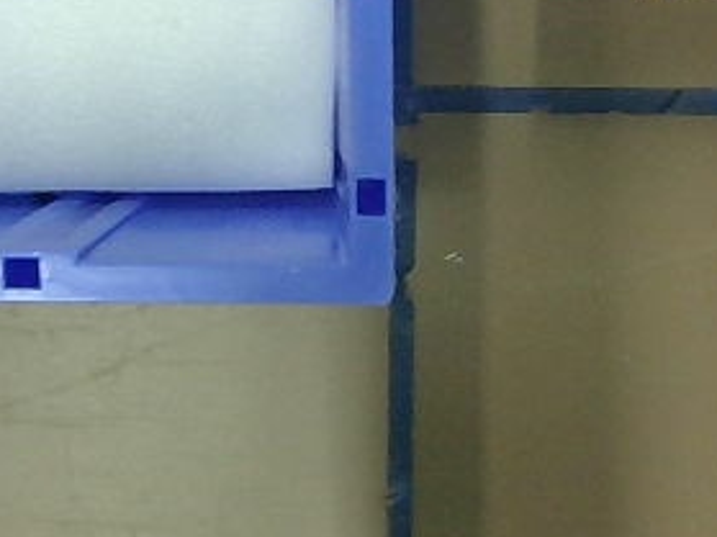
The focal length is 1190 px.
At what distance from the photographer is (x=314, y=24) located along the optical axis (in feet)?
1.373

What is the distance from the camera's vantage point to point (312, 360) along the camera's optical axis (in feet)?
1.545

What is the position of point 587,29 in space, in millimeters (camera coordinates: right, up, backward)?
(87, 91, -450)

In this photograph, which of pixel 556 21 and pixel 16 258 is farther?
pixel 556 21

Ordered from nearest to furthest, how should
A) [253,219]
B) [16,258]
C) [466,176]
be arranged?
[16,258] < [253,219] < [466,176]

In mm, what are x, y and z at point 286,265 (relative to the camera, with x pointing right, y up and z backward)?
(-20, 1, -326)

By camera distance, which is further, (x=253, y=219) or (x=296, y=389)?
(x=296, y=389)

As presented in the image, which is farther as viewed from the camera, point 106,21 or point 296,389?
point 296,389

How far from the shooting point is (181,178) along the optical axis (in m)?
0.426

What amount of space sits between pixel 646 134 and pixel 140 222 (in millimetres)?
197

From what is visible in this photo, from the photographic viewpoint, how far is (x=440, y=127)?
45.6cm

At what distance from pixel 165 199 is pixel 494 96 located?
13.1 centimetres

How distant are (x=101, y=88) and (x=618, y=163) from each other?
0.646ft

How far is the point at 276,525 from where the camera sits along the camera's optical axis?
48.2cm

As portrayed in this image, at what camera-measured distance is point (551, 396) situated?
47.5 centimetres

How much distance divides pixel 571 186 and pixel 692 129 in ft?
0.165

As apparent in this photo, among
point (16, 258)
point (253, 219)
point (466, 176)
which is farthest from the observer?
point (466, 176)

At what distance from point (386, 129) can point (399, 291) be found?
0.510ft

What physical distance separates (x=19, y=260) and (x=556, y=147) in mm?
221

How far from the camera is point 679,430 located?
0.478 m

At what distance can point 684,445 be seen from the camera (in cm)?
47.9

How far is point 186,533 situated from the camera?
482 millimetres

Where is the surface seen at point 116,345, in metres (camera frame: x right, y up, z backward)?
(-0.095, -0.030, -0.468)
